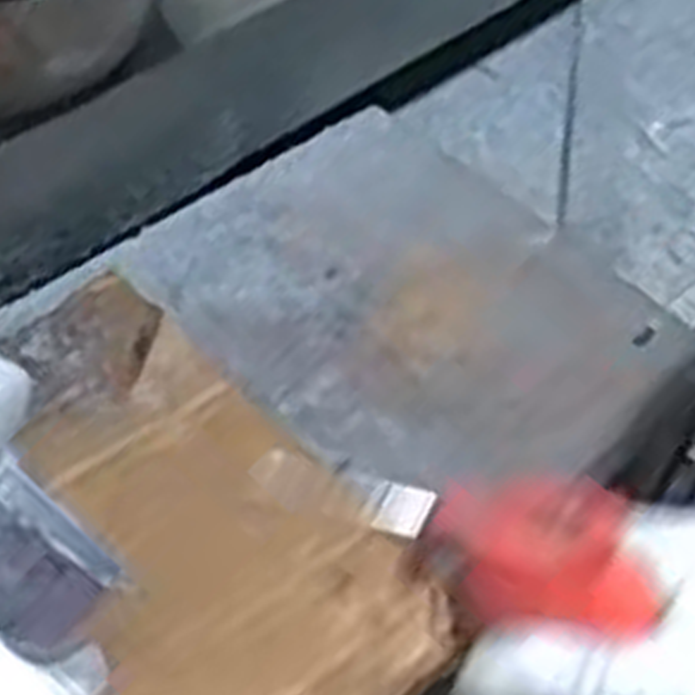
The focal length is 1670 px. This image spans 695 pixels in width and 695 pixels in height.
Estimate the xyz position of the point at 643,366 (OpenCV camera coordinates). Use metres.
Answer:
(0.111, 0.007, 0.635)

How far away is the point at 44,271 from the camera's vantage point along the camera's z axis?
0.691 metres

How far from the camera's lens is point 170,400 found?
1.986 feet

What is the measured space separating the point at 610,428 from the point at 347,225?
0.457 ft

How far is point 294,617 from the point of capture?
1.788 ft

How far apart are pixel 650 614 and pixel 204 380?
215 millimetres

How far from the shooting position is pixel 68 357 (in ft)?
2.039

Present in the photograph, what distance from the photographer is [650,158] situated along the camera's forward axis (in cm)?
82.9

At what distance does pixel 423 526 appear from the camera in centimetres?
45.5

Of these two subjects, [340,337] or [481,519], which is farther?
[340,337]

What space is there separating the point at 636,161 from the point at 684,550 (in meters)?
0.390

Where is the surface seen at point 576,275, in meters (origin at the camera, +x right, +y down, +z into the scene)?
(0.092, -0.029, 0.676)

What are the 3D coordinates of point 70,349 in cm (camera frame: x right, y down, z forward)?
(-10.4, 0.1, 62.3)

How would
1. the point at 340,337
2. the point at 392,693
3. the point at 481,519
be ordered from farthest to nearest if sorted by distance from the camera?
the point at 340,337, the point at 392,693, the point at 481,519

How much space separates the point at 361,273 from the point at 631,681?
0.258m

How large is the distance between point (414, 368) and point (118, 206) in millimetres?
148

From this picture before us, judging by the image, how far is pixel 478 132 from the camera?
825 millimetres

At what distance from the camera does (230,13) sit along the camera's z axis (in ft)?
2.257

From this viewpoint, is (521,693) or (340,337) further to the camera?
(340,337)

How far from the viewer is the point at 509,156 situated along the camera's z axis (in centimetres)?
81.9

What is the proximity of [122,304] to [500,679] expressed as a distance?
0.808 feet

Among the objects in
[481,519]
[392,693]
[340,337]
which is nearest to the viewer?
[481,519]

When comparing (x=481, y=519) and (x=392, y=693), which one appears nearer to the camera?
(x=481, y=519)
